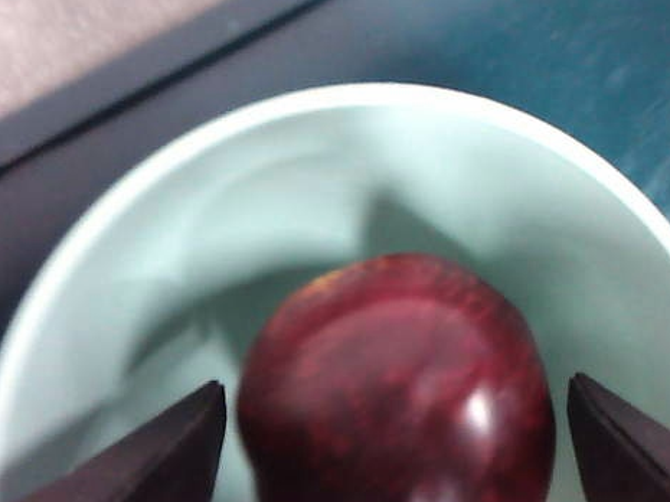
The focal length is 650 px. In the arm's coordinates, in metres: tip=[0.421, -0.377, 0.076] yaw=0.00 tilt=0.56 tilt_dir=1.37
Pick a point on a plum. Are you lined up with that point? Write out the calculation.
Plum: pixel (398, 416)
Spot straight below the gripper: (405, 396)
Error right in the image ≈ -0.004 m
Error up in the image ≈ -0.002 m
Image right, in the arm's axes = (cos(yaw), sin(yaw)) = (cos(0.00), sin(0.00)) = (1.000, 0.000)
Image up, in the arm's axes = (-sin(yaw), cos(yaw)) = (0.000, 1.000)
Move = error right * image right + error up * image up = -0.004 * (1.000, 0.000) + (-0.002) * (0.000, 1.000) = (-0.004, -0.002) m
Target = tip + move = (0.421, -0.377) + (-0.004, -0.002) = (0.417, -0.379) m
Length of the move = sqrt((-0.004)^2 + (-0.002)^2) = 0.004 m
Lined up (within 0.02 m)? 0.004 < 0.02, so yes
